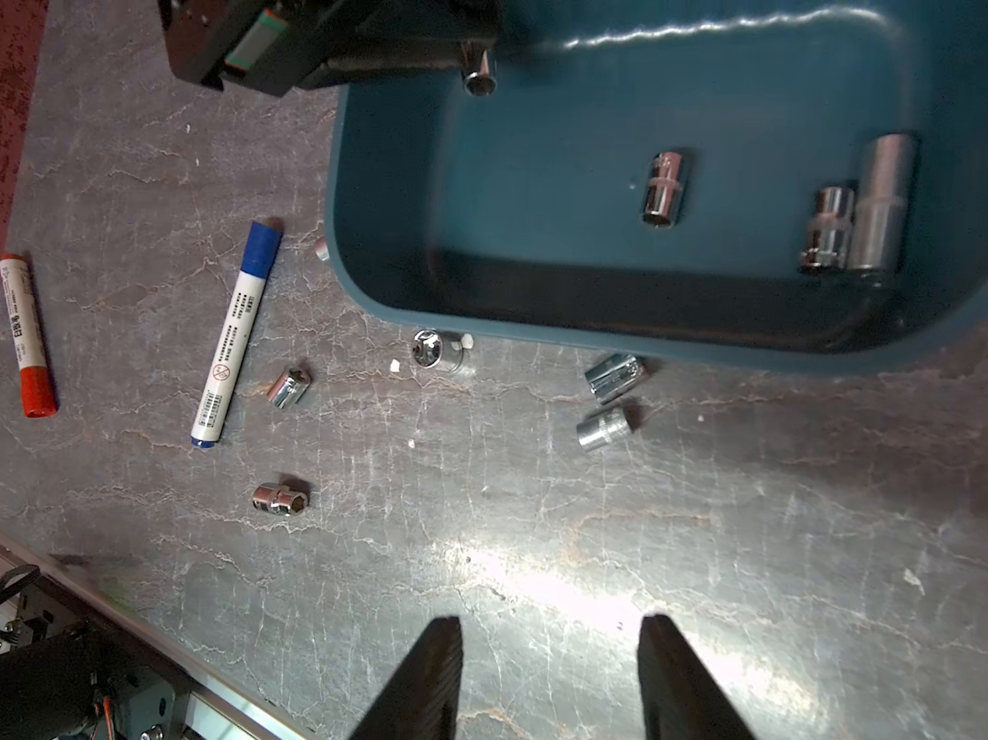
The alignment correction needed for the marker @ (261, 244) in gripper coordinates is 184 mm left and 38 mm up.
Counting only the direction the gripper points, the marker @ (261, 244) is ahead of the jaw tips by 233 mm.
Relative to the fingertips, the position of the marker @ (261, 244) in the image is higher.
